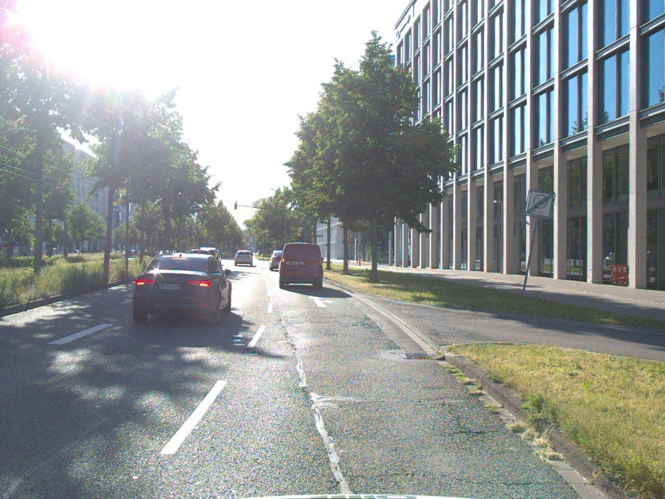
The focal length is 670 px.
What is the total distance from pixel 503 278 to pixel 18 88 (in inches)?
1051

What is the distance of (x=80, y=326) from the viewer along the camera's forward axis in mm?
13032

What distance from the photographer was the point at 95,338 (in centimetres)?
1141

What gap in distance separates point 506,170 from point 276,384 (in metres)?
38.7

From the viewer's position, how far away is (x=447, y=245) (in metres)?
64.2

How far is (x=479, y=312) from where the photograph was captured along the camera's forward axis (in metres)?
17.3

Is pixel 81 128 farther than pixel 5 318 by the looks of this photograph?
Yes

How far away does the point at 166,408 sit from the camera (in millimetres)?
6620

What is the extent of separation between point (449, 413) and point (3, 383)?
16.3 ft

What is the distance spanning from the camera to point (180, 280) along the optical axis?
41.5 feet

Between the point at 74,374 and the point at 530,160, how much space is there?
3612cm

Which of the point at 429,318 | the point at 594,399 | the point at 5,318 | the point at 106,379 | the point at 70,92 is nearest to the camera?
the point at 594,399

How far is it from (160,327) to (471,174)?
136 feet

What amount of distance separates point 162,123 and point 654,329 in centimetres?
2261

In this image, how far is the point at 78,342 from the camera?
11.0 m

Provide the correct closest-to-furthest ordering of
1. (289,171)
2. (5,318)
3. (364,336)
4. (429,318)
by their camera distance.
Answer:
(364,336), (5,318), (429,318), (289,171)

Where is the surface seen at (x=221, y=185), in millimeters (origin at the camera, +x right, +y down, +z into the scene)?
(-10104, -5540, 61035)

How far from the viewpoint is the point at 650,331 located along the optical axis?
1384cm

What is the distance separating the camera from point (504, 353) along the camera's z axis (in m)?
9.94

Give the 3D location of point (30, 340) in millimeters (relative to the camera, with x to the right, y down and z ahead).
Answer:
(-5005, 1437, 11114)

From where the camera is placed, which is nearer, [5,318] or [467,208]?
[5,318]

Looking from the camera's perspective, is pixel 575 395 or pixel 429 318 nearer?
pixel 575 395

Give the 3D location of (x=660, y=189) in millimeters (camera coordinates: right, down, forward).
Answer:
(16244, -2844, 33353)
